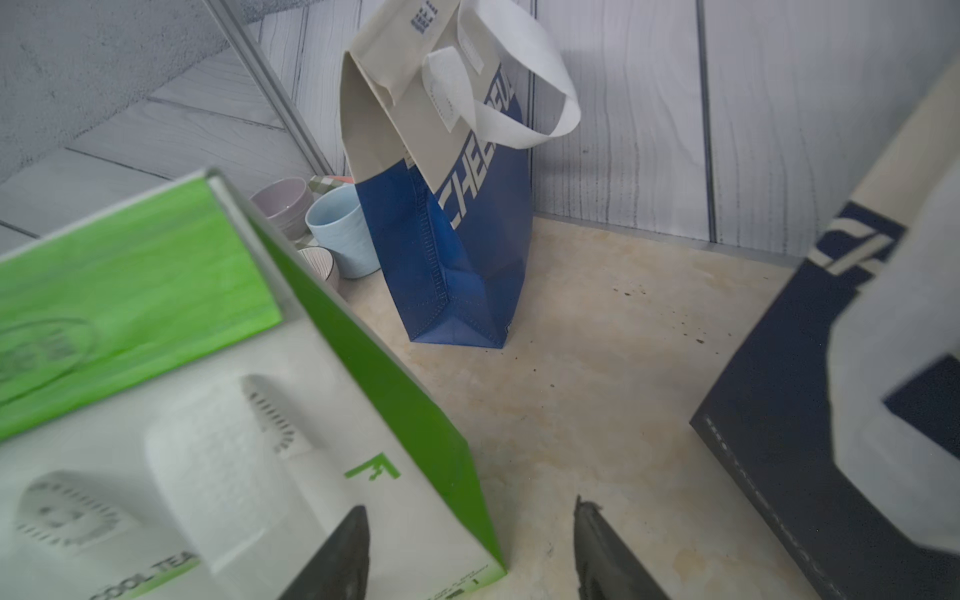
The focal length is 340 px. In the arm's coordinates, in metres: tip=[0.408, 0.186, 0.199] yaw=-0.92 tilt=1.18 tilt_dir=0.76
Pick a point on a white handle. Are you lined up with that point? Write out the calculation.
White handle: at (515, 28)
Going straight down, the gripper lands at: (543, 579)
Error right in the picture ≈ 0.035 m, after correcting for the viewing angle (in raw pixels, the point is left of the landing spot)
Error up in the picture ≈ 0.276 m
Picture right, in the arm's axes = (cos(yaw), sin(yaw)) = (cos(-0.92), sin(-0.92)) = (0.606, -0.796)
Picture up, in the arm's axes = (-sin(yaw), cos(yaw)) = (0.796, 0.606)
Move = error right × picture right + error up × picture up = 0.035 × (0.606, -0.796) + 0.276 × (0.796, 0.606) = (0.241, 0.139) m
Goal = tip + move = (0.408, 0.186) + (0.241, 0.139) = (0.649, 0.325) m
Length of the move = √(0.241² + 0.139²) = 0.278 m
Lined up (within 0.02 m)? 0.278 ≥ 0.02, so no
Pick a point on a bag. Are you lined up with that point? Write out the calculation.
Bag: at (435, 132)
Going straight down, the gripper lands at: (543, 579)
Error right in the picture ≈ -0.025 m
Error up in the picture ≈ 0.203 m
Picture right, in the arm's axes = (cos(yaw), sin(yaw)) = (cos(-0.92), sin(-0.92)) = (0.606, -0.796)
Picture up, in the arm's axes = (-sin(yaw), cos(yaw)) = (0.796, 0.606)
Move = error right × picture right + error up × picture up = -0.025 × (0.606, -0.796) + 0.203 × (0.796, 0.606) = (0.146, 0.143) m
Goal = tip + move = (0.408, 0.186) + (0.146, 0.143) = (0.554, 0.329) m
Length of the move = √(0.146² + 0.143²) = 0.204 m
Lined up (within 0.02 m)? 0.204 ≥ 0.02, so no
